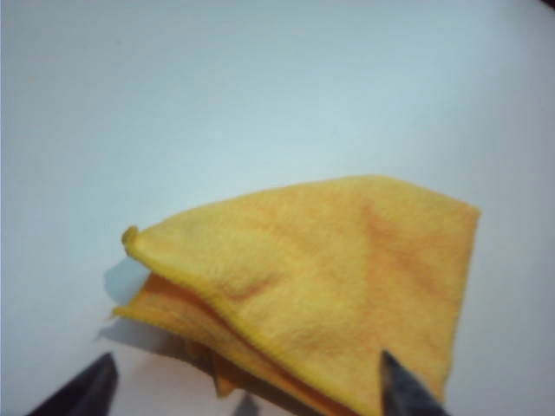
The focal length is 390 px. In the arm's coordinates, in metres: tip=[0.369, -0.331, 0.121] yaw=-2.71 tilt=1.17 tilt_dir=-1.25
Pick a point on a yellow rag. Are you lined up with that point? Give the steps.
Yellow rag: at (297, 281)
Where the gripper would land if lowered vertically: below the picture
Error right in the picture ≈ 0.029 m
Error up in the picture ≈ 0.051 m
Picture right, in the arm's axes = (cos(yaw), sin(yaw)) = (cos(-2.71), sin(-2.71)) = (-0.908, -0.418)
Picture up, in the arm's axes = (-sin(yaw), cos(yaw)) = (0.418, -0.908)
Move = error right × picture right + error up × picture up = 0.029 × (-0.908, -0.418) + 0.051 × (0.418, -0.908) = (-0.005, -0.058) m
Goal = tip + move = (0.369, -0.331) + (-0.005, -0.058) = (0.364, -0.389) m
Distance to move = √((-0.005)² + (-0.058)²) = 0.058 m
Lined up (within 0.02 m)? 0.058 ≥ 0.02, so no
